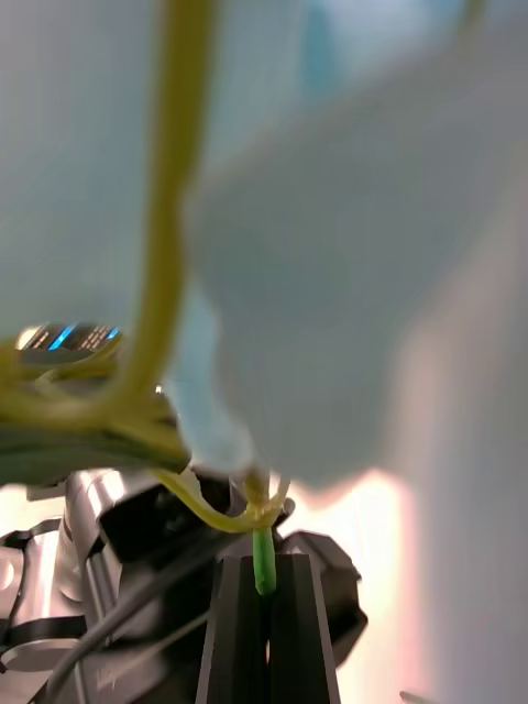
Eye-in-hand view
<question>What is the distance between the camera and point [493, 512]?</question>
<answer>That's 0.458 m.</answer>
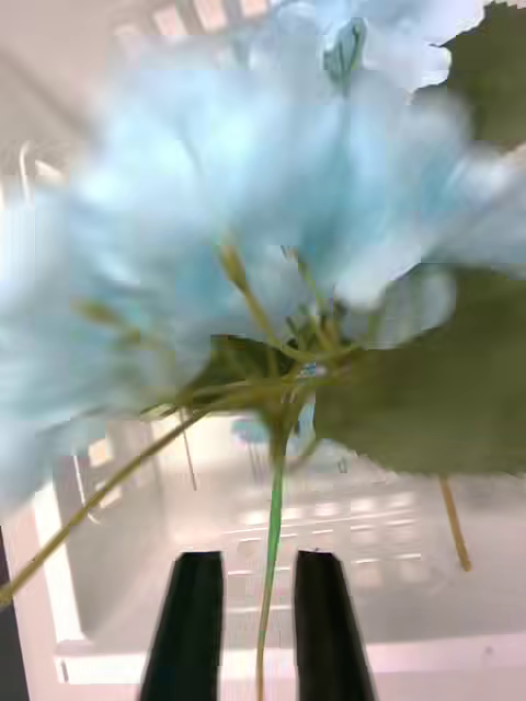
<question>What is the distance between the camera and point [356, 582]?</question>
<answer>That's 0.228 m.</answer>
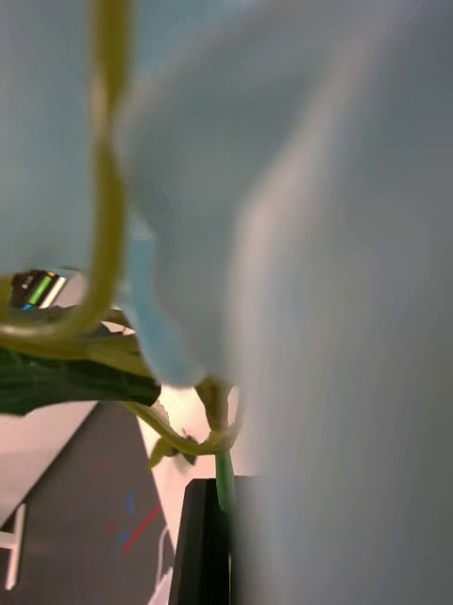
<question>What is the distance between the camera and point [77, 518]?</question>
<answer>That's 2.209 m.</answer>
